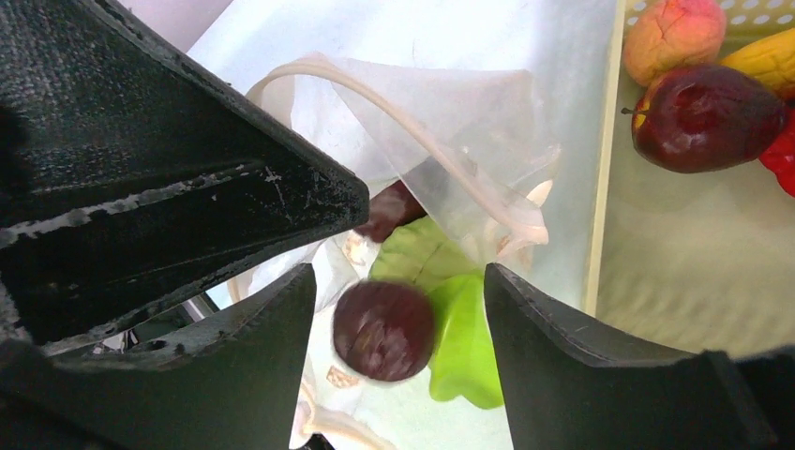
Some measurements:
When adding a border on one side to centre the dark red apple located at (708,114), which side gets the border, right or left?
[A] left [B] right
[B] right
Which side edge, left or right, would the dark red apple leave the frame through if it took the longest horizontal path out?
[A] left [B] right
[A] left
